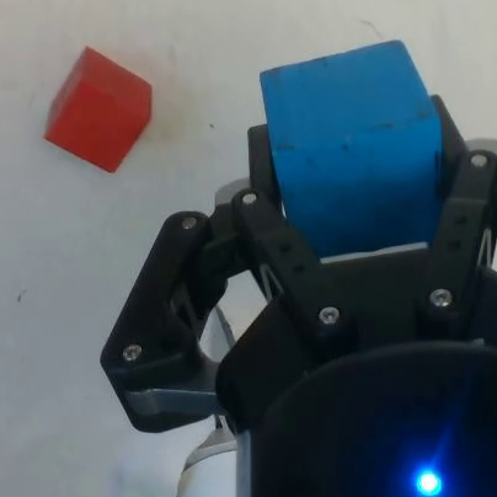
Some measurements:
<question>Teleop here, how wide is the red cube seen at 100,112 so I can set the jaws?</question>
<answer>5.4 centimeters</answer>
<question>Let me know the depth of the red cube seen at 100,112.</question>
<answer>45.9 centimeters</answer>
